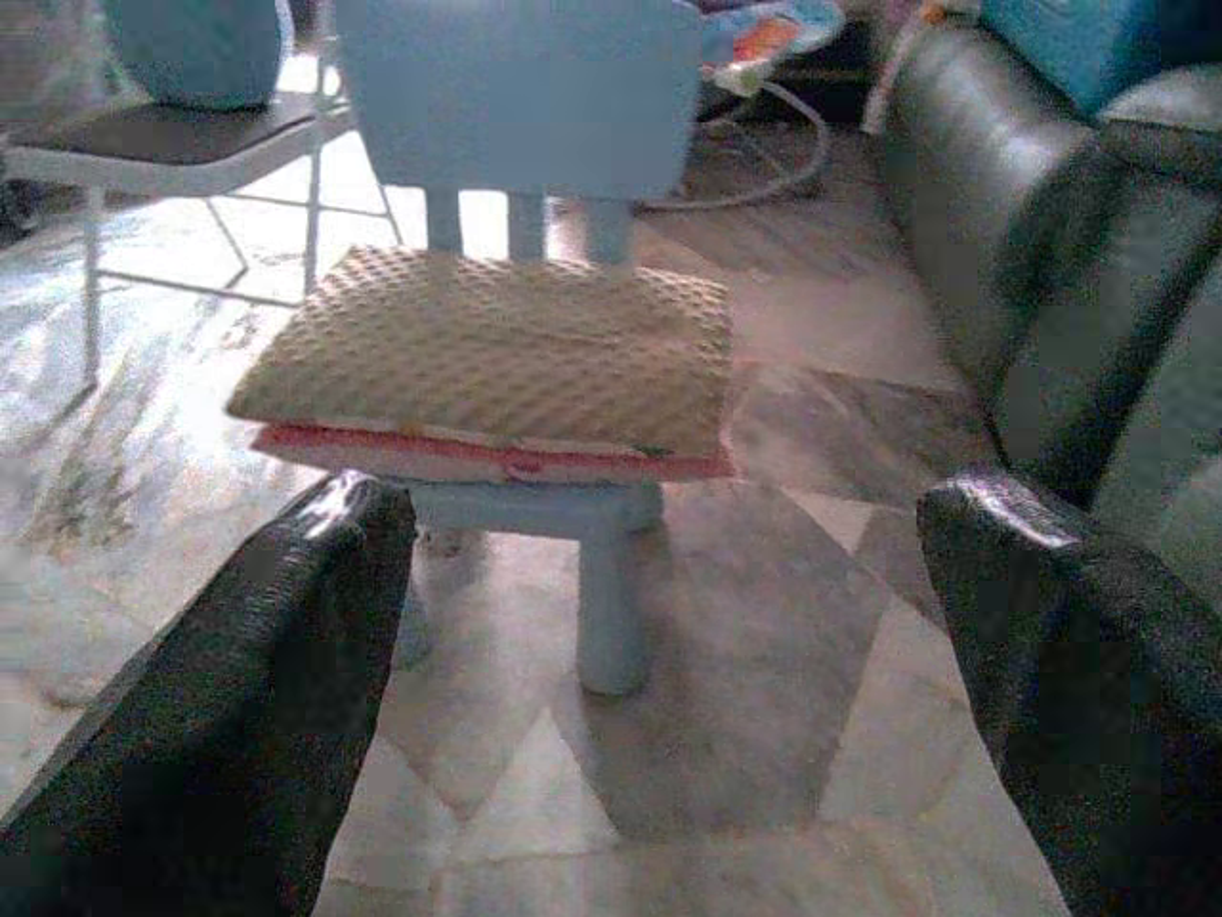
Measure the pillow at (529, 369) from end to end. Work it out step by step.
Actual size: about 40.2 cm
Opposite edges: (266, 349), (725, 385)
Size in pixels = sqrt((725 - 266)^2 + (385 - 349)^2) = 460 px
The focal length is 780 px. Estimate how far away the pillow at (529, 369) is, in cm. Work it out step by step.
Depth = focal length * actual size / size in pixels = 780 * 40.2 / 460 = 68.2 cm
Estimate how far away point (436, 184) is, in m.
0.814
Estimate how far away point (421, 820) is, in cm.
78.4
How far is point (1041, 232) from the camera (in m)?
0.955
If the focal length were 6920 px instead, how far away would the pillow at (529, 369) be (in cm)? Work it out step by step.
Depth = focal length * actual size / size in pixels = 6920 * 40.2 / 460 = 604.7 cm
